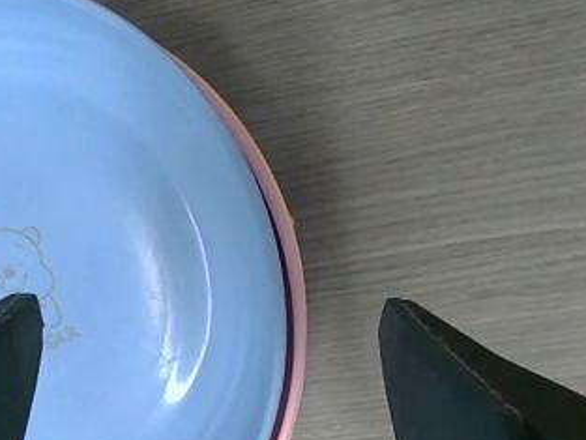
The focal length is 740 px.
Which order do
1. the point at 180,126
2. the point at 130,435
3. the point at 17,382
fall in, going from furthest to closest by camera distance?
the point at 130,435, the point at 180,126, the point at 17,382

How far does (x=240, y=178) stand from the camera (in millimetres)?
207

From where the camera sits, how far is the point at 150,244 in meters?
0.229

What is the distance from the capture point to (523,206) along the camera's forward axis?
0.253m

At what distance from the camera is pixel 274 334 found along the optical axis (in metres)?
0.209

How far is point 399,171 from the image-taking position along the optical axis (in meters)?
0.256

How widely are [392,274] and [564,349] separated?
6.2 centimetres

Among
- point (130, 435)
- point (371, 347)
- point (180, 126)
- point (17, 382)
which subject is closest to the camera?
point (17, 382)

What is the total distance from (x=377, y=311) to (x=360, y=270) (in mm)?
16

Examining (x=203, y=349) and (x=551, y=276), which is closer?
(x=203, y=349)

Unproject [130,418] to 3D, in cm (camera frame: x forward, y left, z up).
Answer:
(23.8, 5.4, -6.6)

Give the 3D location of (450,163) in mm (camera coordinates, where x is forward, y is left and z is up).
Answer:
(254, -52, 19)

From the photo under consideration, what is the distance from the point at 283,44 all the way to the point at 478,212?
88 millimetres

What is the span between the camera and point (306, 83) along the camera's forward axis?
0.256m

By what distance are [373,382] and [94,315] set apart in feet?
0.330

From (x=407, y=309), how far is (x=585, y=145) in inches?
5.48

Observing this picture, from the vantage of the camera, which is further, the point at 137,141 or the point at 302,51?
the point at 302,51

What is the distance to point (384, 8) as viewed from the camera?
0.824 feet

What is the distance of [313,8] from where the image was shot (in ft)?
0.832

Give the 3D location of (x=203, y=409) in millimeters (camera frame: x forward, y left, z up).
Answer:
(229, 29, -60)

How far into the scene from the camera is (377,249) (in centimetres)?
25.9

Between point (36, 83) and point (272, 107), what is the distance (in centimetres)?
8.1

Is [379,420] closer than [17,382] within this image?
No
